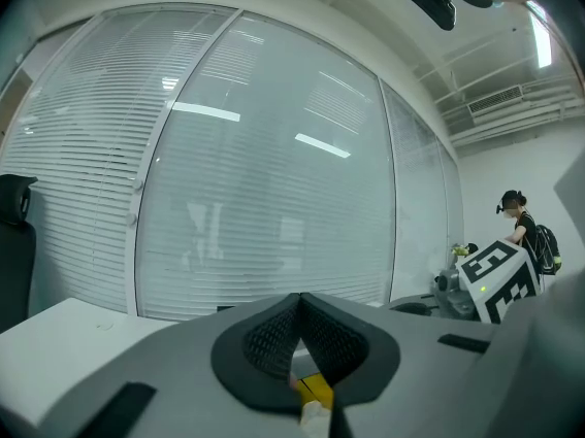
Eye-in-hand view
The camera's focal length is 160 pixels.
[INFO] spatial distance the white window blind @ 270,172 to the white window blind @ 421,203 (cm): 107.9
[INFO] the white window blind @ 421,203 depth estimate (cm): 93.1
